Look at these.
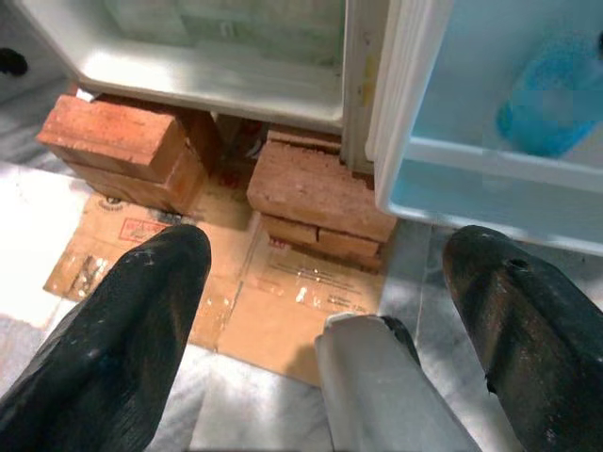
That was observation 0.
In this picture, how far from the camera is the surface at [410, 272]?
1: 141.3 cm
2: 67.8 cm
2: 67.8 cm
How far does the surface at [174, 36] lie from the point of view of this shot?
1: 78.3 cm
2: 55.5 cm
2: 55.5 cm
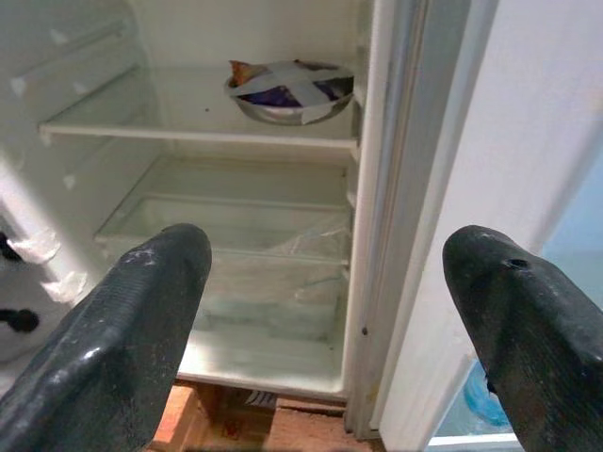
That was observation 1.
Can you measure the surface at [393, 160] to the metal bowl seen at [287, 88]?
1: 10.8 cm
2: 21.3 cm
2: 21.3 cm
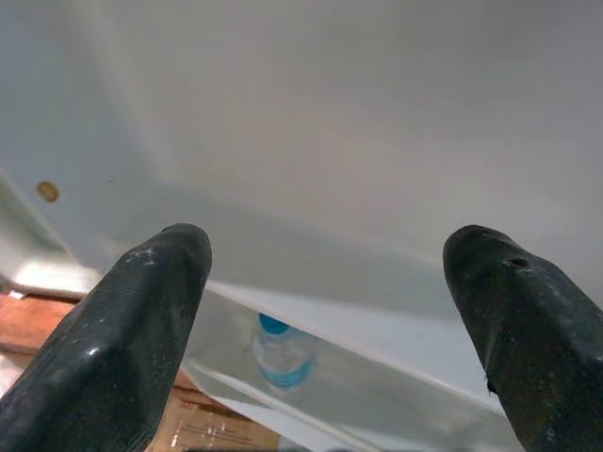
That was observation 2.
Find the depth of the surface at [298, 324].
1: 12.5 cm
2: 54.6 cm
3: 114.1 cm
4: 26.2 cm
4: 26.2 cm
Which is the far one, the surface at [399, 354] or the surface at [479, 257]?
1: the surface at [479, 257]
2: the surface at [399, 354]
2: the surface at [399, 354]
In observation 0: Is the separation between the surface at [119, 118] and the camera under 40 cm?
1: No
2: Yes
1: No
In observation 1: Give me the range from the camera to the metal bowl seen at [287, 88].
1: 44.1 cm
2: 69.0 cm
1: 44.1 cm
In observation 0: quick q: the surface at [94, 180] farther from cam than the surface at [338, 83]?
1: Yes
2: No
1: Yes
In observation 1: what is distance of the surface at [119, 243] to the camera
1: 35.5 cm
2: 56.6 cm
2: 56.6 cm
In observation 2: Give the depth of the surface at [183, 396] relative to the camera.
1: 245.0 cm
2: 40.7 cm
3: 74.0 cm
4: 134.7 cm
3: 74.0 cm
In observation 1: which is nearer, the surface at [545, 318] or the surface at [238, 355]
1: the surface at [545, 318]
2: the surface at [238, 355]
1: the surface at [545, 318]
